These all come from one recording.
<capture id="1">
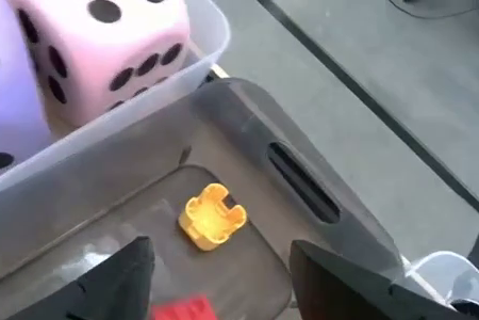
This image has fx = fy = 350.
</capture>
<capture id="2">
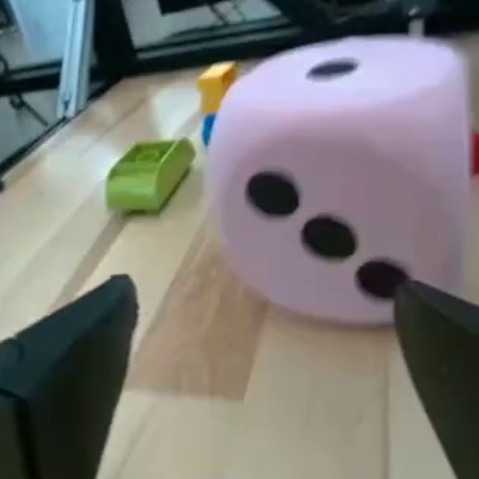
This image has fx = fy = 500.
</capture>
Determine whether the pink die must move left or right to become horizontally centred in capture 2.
left

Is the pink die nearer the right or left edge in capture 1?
left

